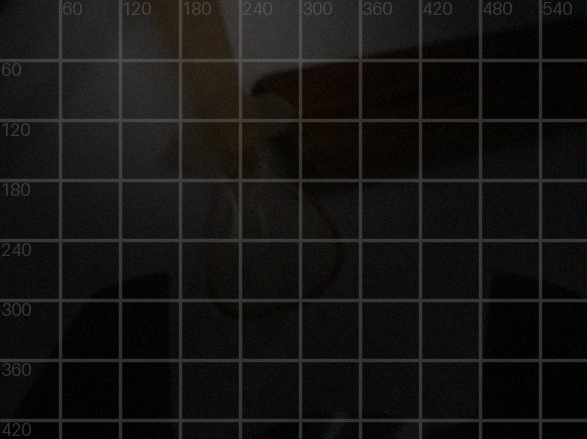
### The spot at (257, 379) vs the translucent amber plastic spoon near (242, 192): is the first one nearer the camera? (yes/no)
Yes

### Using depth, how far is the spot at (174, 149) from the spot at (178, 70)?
2.8 centimeters

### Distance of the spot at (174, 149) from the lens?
17.4 centimeters

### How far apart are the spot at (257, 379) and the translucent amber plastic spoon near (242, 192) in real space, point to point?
4.4 centimeters

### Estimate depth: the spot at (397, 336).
15.4 centimeters

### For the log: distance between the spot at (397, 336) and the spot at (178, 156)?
6.2 centimeters

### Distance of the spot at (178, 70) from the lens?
19.2 centimeters

